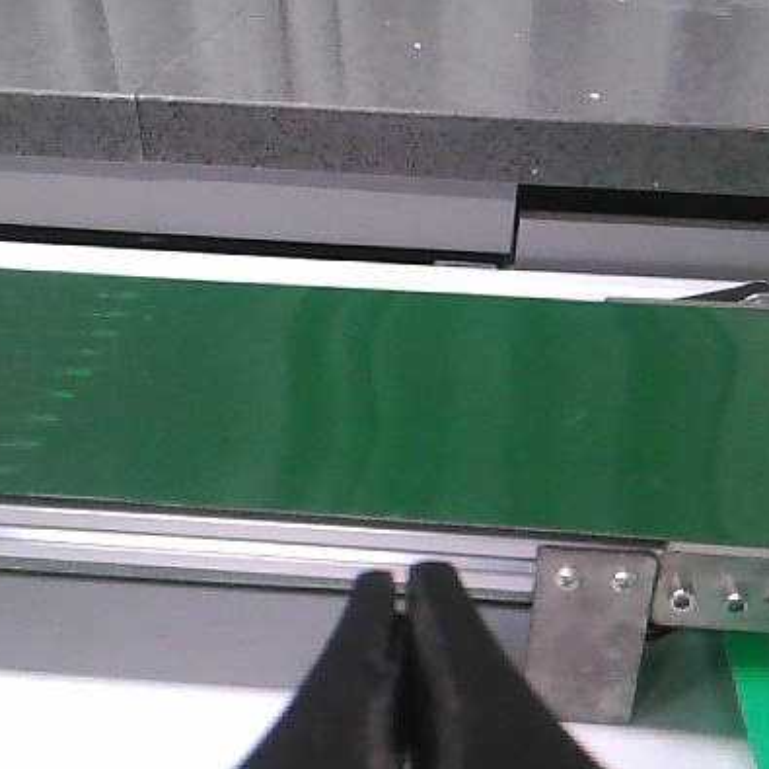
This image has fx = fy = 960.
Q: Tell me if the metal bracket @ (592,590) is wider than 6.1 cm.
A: No.
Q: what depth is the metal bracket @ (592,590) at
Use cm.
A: It's 27.4 cm away.
